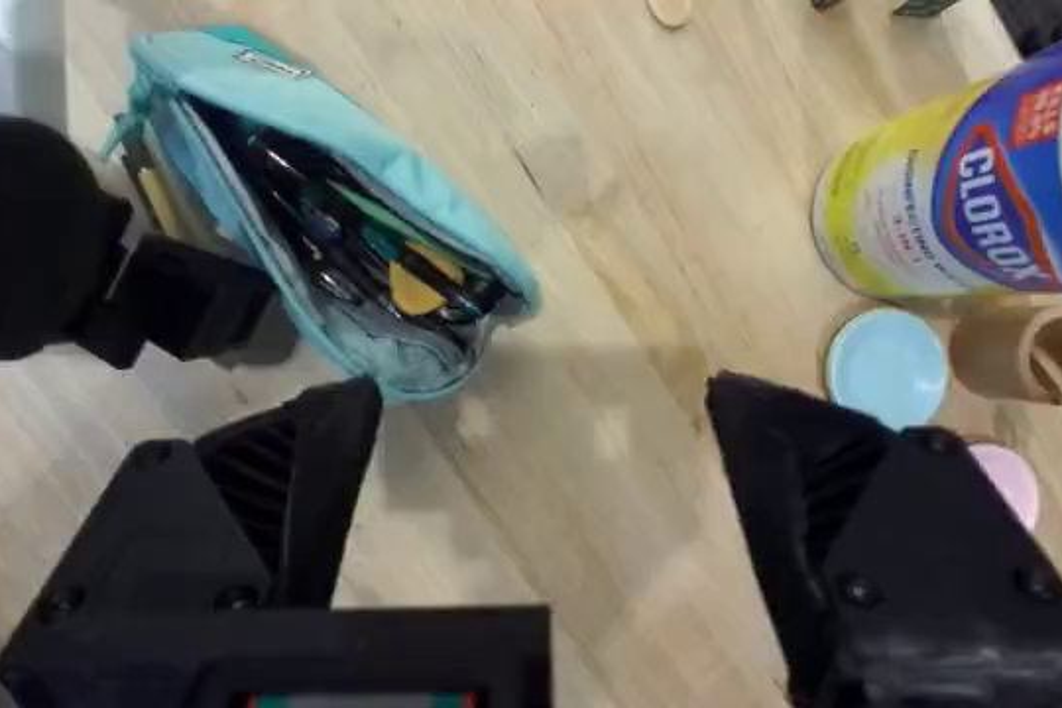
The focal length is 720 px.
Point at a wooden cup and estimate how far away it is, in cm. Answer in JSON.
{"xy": [1023, 354], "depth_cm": 41.2}
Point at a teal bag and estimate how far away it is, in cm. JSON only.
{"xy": [313, 217], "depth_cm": 38.1}
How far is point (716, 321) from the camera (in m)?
0.45
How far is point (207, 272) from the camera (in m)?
0.30
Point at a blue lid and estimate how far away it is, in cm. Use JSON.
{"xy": [885, 364], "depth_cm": 45.1}
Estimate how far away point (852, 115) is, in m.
0.45
